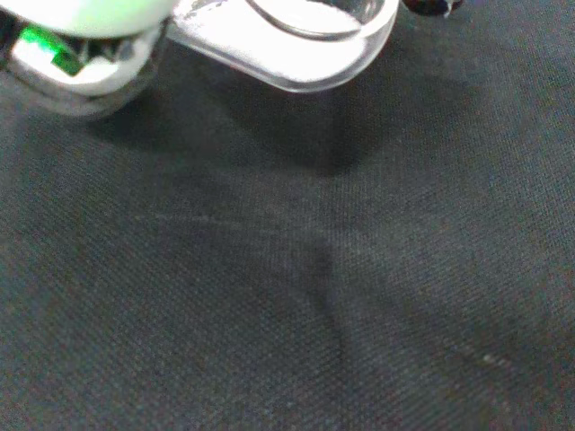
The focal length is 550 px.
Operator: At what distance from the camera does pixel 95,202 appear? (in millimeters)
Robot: approximately 105mm
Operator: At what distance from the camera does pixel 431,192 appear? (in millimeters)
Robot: approximately 114mm
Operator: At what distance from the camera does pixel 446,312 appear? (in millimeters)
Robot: approximately 96mm
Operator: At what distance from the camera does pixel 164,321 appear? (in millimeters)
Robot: approximately 90mm
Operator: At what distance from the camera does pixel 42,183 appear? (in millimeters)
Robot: approximately 107mm
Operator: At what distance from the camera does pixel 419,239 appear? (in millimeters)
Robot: approximately 106mm
